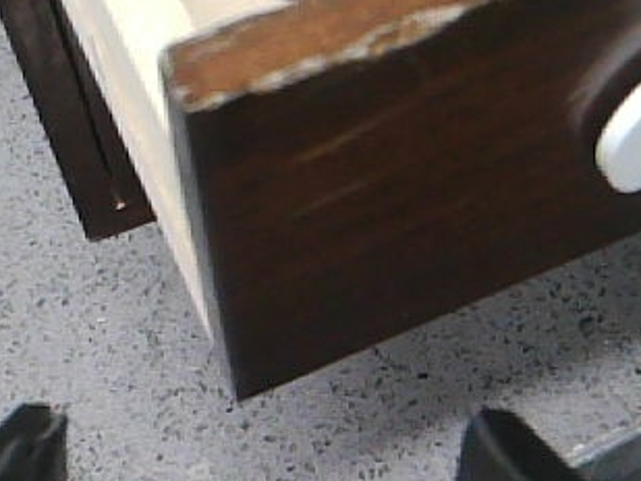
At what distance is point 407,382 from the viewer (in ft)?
0.95

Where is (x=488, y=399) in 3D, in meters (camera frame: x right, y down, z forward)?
(0.046, 0.043, 0.287)

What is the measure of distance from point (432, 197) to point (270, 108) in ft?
0.12

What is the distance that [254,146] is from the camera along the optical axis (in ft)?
0.35

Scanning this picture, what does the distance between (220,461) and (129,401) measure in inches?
1.26

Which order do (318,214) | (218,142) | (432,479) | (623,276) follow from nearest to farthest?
1. (218,142)
2. (318,214)
3. (432,479)
4. (623,276)

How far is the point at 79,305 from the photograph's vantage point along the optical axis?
12.04 inches

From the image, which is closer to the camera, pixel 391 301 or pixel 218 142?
pixel 218 142

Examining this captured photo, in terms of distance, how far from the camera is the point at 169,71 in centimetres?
10.0

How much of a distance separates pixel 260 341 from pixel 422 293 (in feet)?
0.09

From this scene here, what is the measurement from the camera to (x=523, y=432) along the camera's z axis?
0.356ft

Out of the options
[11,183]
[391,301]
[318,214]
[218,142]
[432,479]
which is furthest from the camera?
[11,183]

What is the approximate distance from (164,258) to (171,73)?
218 millimetres

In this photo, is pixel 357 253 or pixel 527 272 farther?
pixel 527 272

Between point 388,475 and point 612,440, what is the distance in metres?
0.06

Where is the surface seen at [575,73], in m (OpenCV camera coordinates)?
(0.031, -0.020, 0.126)

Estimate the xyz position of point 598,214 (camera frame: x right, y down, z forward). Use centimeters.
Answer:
(4.3, -0.4, 16.3)

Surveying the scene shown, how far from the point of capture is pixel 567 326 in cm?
29.8

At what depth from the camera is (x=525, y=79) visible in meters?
0.12

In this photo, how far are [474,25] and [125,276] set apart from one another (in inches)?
8.64

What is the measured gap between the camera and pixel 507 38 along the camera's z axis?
0.11 metres

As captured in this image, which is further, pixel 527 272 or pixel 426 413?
pixel 426 413

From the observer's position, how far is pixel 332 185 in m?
0.12
